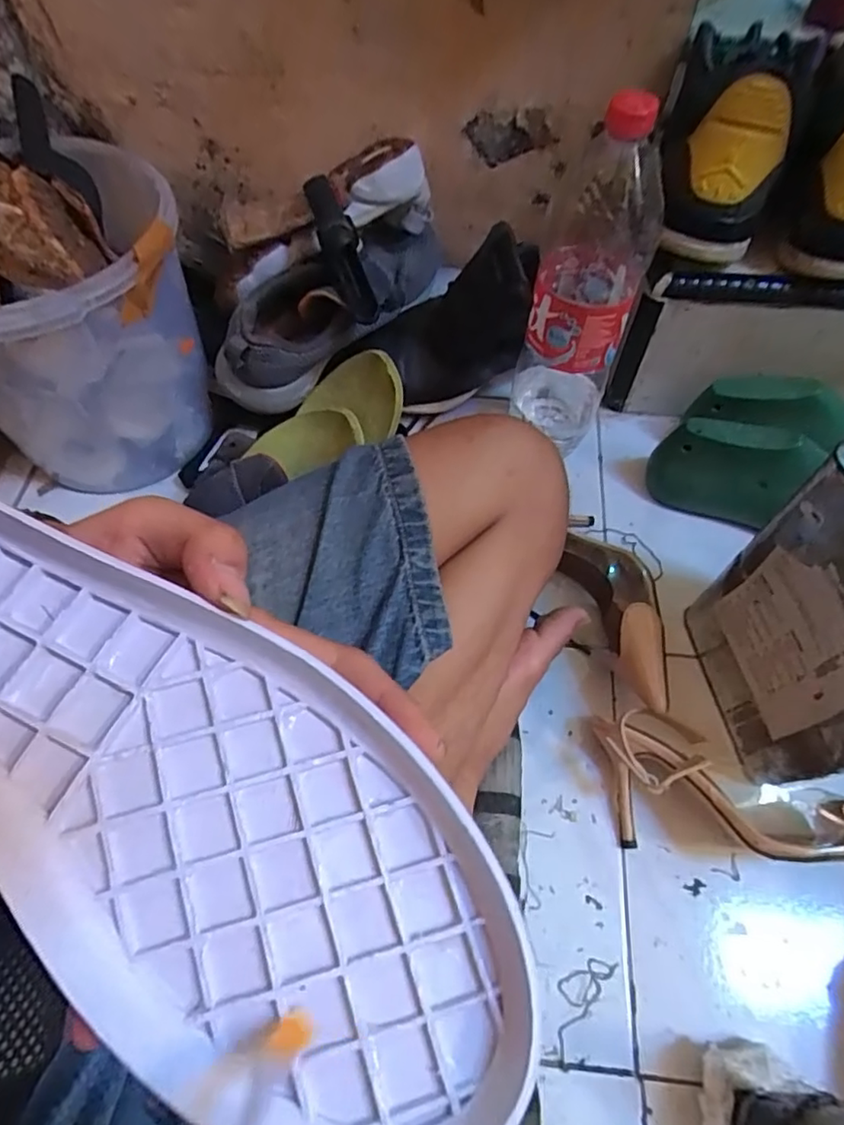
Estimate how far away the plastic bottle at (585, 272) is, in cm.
51.2
